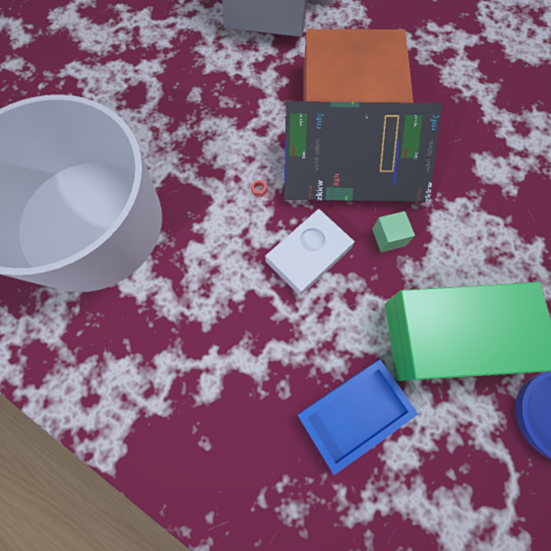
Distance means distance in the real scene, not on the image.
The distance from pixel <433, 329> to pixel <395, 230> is 8.5 centimetres.
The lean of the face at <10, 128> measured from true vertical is 6 degrees.
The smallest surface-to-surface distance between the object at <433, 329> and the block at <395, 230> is 4.4 centimetres.
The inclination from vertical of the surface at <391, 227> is 90 degrees.
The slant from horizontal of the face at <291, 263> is 0 degrees.
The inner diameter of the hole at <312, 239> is 2.0 centimetres.
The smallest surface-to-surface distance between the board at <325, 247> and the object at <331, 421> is 7.4 centimetres.
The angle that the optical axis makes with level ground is 73 degrees.
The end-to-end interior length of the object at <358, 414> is 6.3 centimetres.
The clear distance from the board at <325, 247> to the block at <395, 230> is 2.3 centimetres.
